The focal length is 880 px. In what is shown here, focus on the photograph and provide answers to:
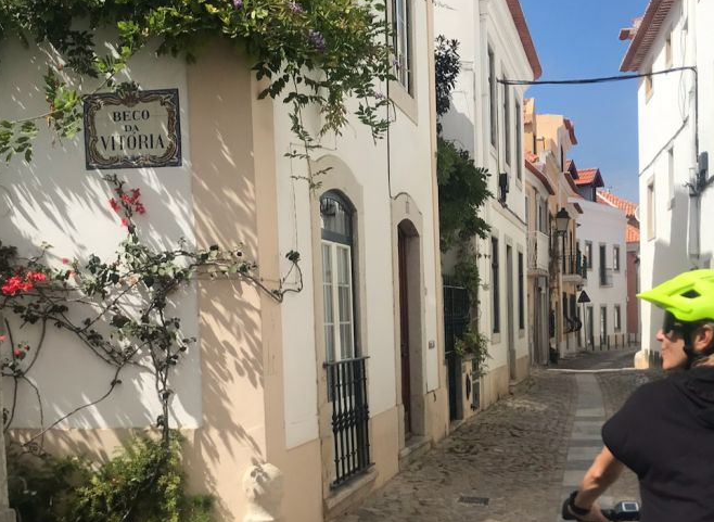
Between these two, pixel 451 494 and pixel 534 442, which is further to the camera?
pixel 534 442

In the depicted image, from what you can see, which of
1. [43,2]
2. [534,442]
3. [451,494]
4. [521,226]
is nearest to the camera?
[43,2]

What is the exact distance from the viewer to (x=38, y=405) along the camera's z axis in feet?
17.9

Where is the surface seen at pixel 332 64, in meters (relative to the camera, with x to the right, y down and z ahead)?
(-0.15, -1.20, 5.44)

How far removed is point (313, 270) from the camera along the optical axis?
20.7ft

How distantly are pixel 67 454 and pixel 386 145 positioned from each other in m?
4.34

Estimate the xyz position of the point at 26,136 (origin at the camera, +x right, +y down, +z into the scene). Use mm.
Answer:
(-1888, -713, 5080)

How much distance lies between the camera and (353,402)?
730 cm

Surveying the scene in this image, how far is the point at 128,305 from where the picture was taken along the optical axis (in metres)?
5.37

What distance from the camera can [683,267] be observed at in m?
16.7

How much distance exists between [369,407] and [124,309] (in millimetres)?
2916

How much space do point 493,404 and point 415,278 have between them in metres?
5.72

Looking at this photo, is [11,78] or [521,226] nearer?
[11,78]

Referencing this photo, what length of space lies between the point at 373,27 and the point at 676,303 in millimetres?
3818

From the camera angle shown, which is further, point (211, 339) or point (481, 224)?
point (481, 224)

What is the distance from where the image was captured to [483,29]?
1514cm

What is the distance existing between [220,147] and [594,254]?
3947 cm

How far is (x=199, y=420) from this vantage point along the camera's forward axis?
530 cm

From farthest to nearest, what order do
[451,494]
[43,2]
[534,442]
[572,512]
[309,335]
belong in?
[534,442], [451,494], [309,335], [43,2], [572,512]

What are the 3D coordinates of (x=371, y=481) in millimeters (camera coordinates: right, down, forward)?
(124, 1857, 7429)

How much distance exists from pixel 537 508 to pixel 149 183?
412cm

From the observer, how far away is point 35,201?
5.51 meters

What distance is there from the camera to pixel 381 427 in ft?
26.2
